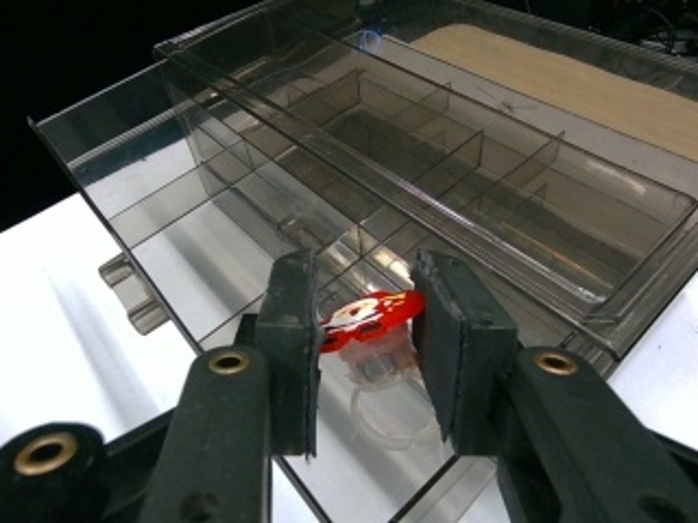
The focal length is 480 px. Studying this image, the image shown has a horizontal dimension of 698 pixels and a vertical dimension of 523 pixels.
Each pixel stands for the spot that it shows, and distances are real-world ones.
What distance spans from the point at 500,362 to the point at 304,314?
3.2cm

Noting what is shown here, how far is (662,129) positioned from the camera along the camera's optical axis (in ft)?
0.623

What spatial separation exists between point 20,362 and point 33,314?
0.031 m

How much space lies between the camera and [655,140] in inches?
7.58

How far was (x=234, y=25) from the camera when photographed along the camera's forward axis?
23.6cm

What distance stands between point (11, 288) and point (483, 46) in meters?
0.294

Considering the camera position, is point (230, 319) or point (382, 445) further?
point (230, 319)

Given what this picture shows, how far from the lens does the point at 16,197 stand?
651mm

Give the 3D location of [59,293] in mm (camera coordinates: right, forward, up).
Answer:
(-168, 266, -18)

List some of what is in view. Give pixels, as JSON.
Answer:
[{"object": "box", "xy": [476, 186]}, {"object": "clear band", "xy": [382, 360]}]

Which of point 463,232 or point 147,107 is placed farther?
point 147,107

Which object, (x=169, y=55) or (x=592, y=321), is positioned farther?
(x=169, y=55)

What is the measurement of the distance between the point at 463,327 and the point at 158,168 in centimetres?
22.6

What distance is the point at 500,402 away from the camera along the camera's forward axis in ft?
0.249

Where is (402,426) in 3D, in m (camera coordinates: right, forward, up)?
(0.023, 0.204, -0.071)

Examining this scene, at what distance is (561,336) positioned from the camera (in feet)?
0.379

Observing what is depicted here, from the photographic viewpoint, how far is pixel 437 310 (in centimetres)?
8.7

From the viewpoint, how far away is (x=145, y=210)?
181 millimetres
